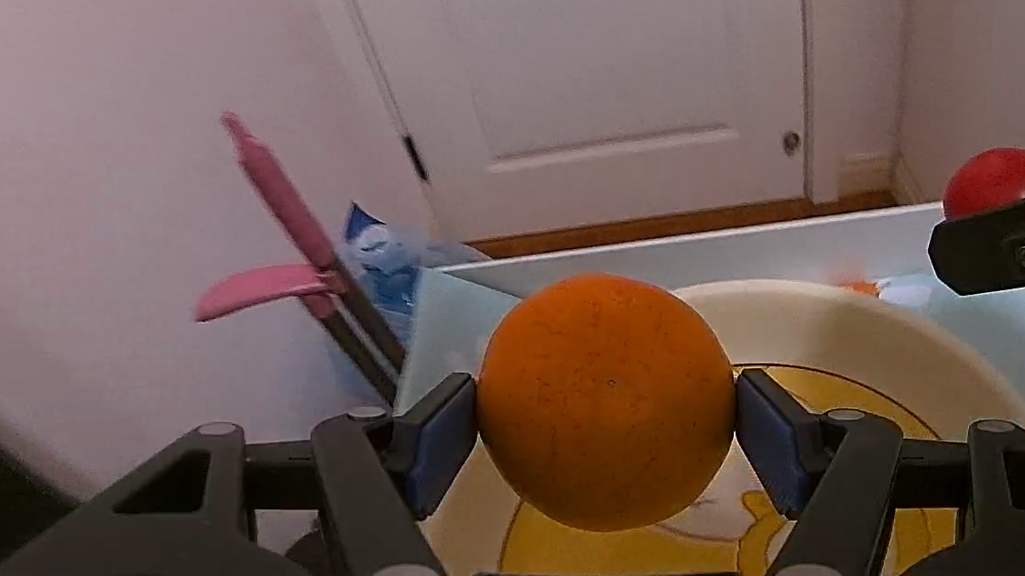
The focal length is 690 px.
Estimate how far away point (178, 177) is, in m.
0.699
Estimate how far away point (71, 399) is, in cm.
48.5
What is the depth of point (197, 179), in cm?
73.6
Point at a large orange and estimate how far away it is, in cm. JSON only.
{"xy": [604, 399], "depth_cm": 12.6}
